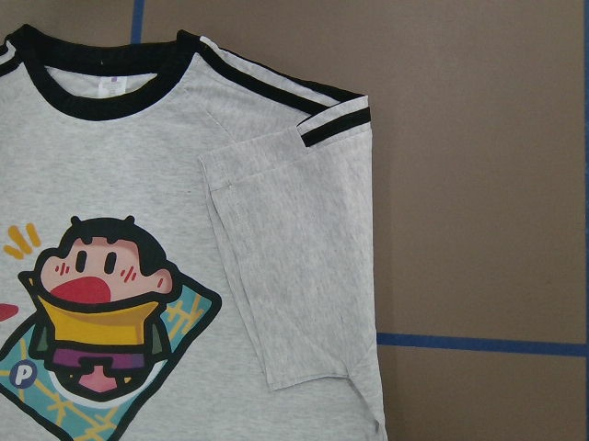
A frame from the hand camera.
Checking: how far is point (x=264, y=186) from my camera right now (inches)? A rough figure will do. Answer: 15
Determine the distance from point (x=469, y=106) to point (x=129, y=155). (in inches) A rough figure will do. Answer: 12
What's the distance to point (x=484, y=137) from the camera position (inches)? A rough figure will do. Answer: 14
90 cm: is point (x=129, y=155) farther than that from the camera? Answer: Nope
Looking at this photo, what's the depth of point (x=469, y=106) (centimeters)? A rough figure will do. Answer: 36
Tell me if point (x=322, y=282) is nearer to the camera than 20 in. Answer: Yep
